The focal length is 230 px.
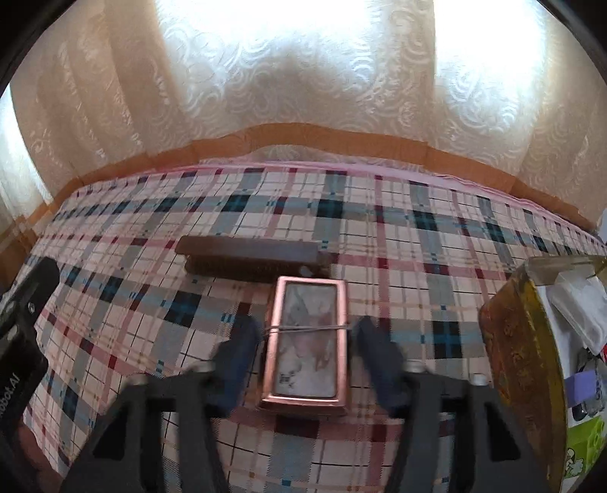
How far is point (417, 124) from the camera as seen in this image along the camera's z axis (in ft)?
0.64

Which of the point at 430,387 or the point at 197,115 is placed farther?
the point at 197,115

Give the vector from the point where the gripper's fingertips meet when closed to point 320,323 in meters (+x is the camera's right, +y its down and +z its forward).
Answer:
(0.006, -0.006, -0.018)

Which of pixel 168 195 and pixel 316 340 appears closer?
pixel 316 340

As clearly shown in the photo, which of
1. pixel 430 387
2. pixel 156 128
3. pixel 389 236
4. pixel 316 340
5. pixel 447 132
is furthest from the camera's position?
pixel 156 128

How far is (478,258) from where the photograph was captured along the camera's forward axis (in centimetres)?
15.5

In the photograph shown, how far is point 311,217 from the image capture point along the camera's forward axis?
0.18m

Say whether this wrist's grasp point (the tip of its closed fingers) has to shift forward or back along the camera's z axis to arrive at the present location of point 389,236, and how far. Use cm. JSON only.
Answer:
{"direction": "forward", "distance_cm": 4.1}

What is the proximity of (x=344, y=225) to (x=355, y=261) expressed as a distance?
0.04 meters

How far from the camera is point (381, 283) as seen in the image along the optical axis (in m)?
0.14

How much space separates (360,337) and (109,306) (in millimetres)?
183

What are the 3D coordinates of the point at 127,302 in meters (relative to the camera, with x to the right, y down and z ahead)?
(-0.134, 0.031, 0.135)

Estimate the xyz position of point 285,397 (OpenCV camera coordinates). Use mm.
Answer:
(-9, 59, 88)

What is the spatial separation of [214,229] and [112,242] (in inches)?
4.83

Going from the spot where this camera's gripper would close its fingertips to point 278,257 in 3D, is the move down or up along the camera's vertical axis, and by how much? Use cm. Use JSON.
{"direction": "up", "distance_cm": 3.9}

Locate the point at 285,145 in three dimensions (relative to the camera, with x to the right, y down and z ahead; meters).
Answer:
(-0.025, -0.140, 0.257)

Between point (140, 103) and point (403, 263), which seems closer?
point (403, 263)

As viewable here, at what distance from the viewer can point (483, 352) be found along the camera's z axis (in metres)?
0.11

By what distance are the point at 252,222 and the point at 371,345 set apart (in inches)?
5.29

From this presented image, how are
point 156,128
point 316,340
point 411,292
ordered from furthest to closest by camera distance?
point 156,128, point 411,292, point 316,340

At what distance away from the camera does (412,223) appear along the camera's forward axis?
18.0 centimetres

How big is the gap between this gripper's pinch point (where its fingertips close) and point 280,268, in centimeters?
3.6

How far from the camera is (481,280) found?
142mm

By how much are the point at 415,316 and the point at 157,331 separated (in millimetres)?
163

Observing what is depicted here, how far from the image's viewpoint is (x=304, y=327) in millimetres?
109

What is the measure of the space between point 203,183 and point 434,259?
234 mm

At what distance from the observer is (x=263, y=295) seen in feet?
0.46
